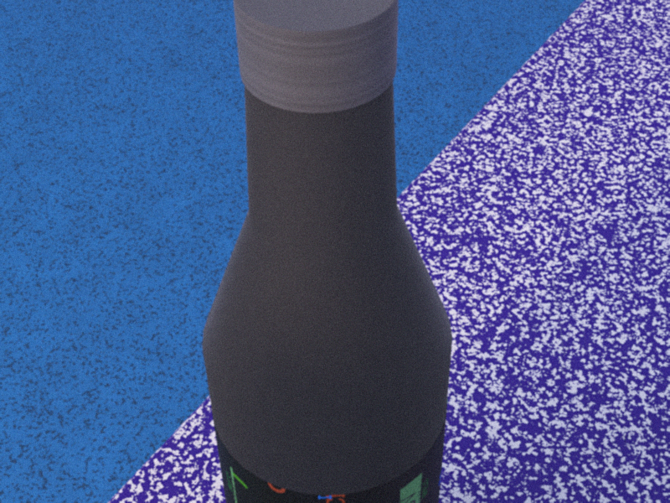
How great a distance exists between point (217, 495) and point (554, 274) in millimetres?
177

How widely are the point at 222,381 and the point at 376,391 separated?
0.04m

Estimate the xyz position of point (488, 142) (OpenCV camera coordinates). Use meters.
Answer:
(0.077, -0.055, 0.535)

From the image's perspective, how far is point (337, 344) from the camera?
226mm

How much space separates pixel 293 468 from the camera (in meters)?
0.25

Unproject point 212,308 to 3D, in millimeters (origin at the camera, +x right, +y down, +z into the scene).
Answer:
(-29, 14, 252)

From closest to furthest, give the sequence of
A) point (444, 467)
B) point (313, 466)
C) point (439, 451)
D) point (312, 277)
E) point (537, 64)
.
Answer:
point (312, 277), point (313, 466), point (439, 451), point (444, 467), point (537, 64)

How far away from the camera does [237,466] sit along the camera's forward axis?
260 mm

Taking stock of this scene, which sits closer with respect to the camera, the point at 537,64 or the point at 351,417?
the point at 351,417

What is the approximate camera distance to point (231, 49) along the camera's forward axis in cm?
232.1

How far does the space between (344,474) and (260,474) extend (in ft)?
0.07

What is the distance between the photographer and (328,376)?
229 mm

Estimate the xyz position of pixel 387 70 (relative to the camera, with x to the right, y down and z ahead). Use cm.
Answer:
(1.0, -3.3, 19.6)

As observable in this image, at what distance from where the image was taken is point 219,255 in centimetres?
184.9

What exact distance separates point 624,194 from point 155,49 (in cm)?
194.1

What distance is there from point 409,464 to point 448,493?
138 millimetres

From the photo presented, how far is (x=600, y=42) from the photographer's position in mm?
599

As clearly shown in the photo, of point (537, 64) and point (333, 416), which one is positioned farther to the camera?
point (537, 64)

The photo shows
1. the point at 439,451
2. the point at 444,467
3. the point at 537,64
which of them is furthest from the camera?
the point at 537,64

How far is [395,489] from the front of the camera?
0.845 ft

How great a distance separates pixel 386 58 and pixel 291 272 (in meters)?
0.05

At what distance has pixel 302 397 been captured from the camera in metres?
0.23

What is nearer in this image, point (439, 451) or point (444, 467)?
point (439, 451)
